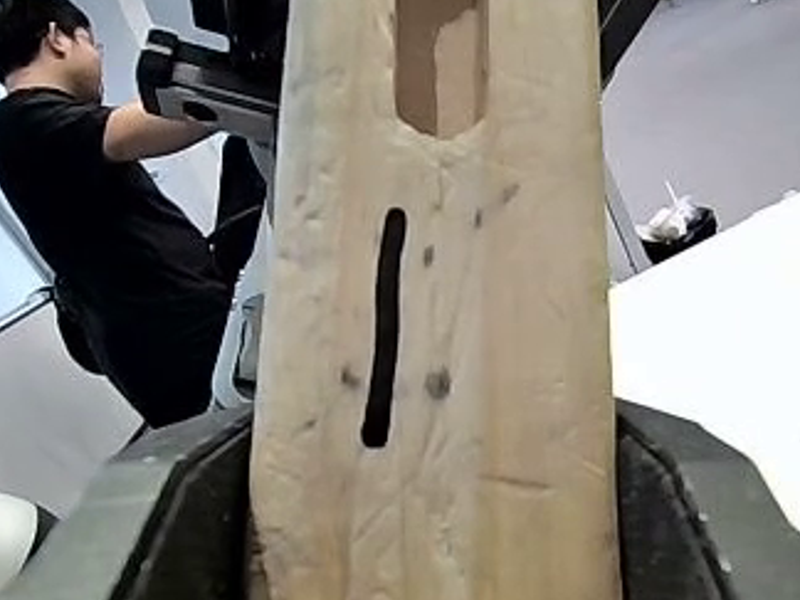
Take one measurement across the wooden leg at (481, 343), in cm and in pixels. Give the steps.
Actual size ≈ 3.6 cm
Edge pixels: (262, 343), (606, 343)
Apparent size = 606 − 262 = 344 px
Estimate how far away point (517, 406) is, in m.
0.076
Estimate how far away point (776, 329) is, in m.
0.556
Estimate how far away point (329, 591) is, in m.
0.075
